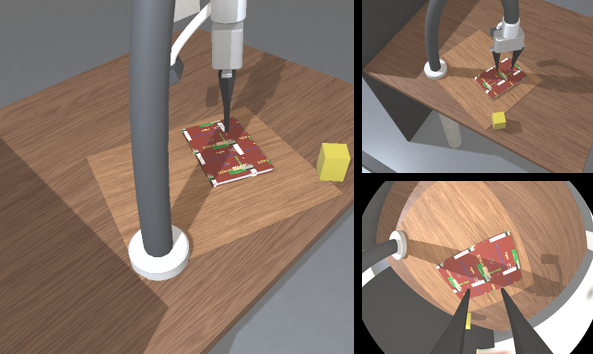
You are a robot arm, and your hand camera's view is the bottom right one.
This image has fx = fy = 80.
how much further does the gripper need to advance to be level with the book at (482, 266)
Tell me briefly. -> The remaining forward travel before the fingers are even with the book at (482, 266) is 0.049m.
